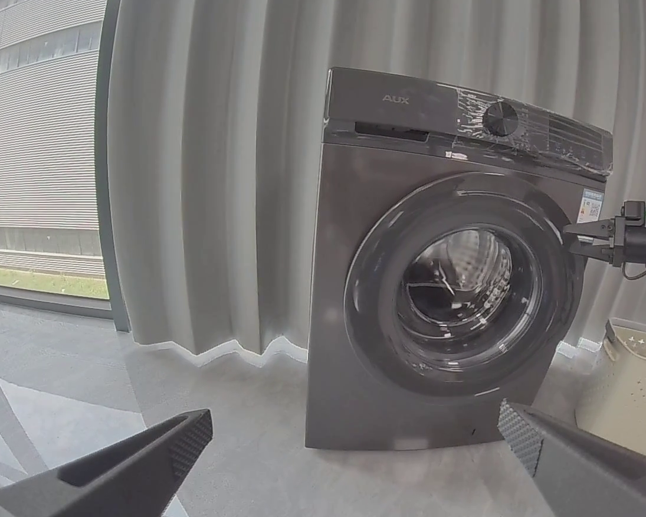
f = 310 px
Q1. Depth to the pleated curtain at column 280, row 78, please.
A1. Somewhere near 31.0 inches.

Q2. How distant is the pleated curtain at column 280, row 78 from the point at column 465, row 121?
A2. approx 22.5 inches

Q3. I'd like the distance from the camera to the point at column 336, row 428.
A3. The depth is 26.4 inches.

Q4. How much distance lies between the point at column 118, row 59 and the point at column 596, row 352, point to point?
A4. That's roughly 87.0 inches.

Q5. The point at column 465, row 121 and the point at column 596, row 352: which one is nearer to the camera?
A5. It looks like the point at column 465, row 121 is nearer.

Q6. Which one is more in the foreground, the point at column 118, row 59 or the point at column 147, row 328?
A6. That's the point at column 118, row 59.

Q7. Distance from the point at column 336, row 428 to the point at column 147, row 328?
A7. That's roughly 30.6 inches.

